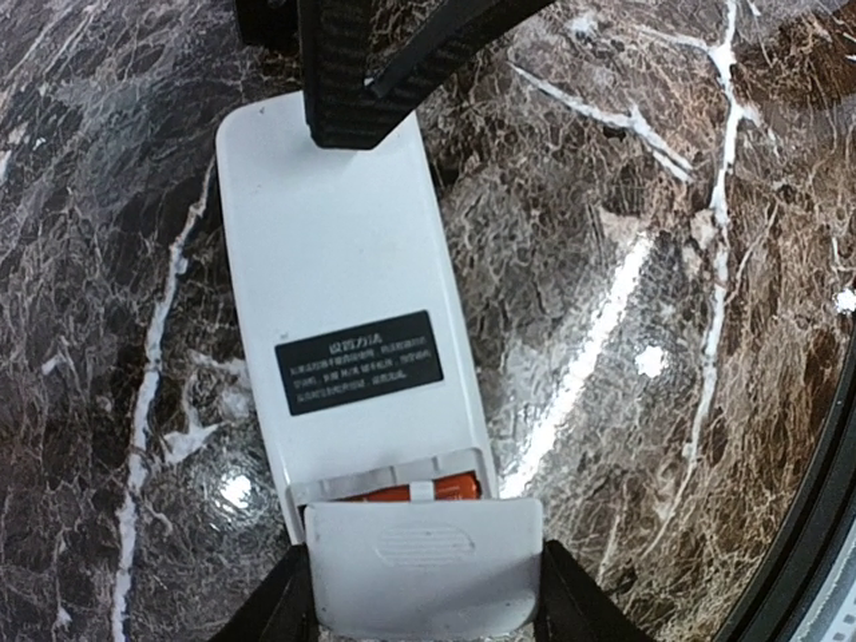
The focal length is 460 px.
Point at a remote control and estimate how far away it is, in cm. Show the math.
Position in the image: (341, 268)
Edges: (240, 330), (454, 284)
Span in the image = √((454 - 240)² + (330 - 284)²) = 219 px
Physical span ≈ 5.2 cm
Depth = focal length · physical span / span in the image = 460 · 5.2 / 219 = 10.9 cm
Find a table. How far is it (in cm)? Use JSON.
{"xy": [642, 201], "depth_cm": 13.2}
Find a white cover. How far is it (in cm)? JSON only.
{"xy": [423, 569], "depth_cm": 8.4}
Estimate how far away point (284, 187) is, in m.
0.11
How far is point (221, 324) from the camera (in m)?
0.12
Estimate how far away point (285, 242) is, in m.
0.10
